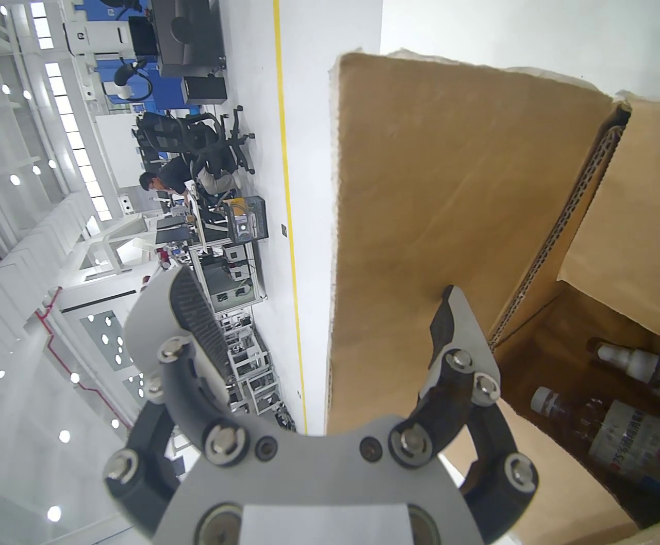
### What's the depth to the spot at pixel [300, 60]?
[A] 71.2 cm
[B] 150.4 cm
[B] 150.4 cm

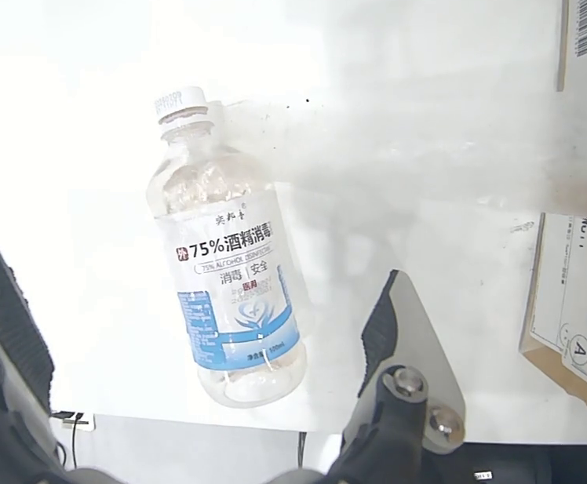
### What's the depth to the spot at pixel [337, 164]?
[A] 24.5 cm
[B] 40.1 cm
[A] 24.5 cm

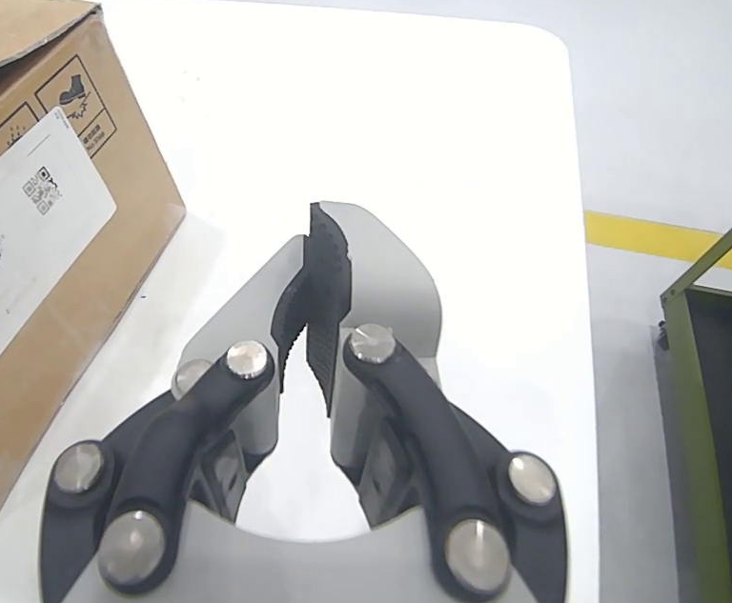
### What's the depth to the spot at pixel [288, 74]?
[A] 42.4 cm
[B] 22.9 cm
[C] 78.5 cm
[A] 42.4 cm

